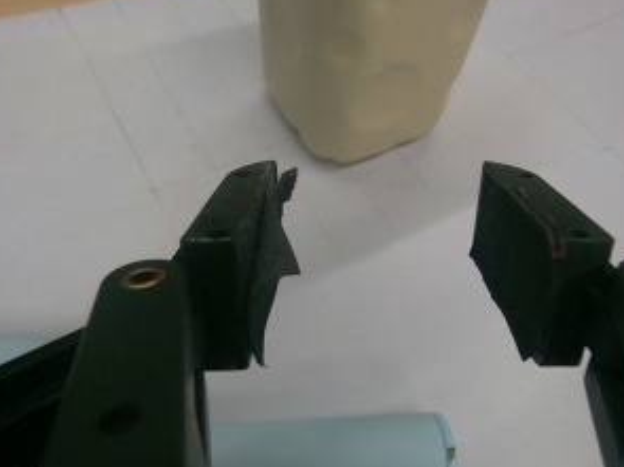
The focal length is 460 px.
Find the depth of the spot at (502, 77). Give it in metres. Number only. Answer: 0.282
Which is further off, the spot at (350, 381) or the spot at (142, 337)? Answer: spot at (350, 381)
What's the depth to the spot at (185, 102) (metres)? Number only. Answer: 0.255
